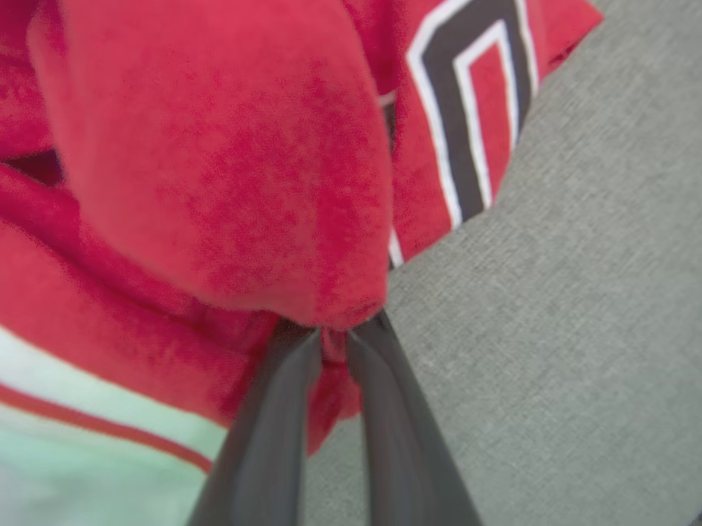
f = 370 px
Depth to the spot at <661, 235>, please. (in cm)
12.4
Camera distance of the spot at <463, 290>? (in cm)
11.4
Quick one: depth of the spot at <553, 251>? (in cm)
11.8
Work out how far the spot at <545, 467> is from the spot at <661, 235>. (in cm)
8.7
Estimate the distance between the camera and the spot at <596, 300>. (in cm)
12.3
How far is the spot at <675, 358> from where the picture was taken? (in cm)
13.3
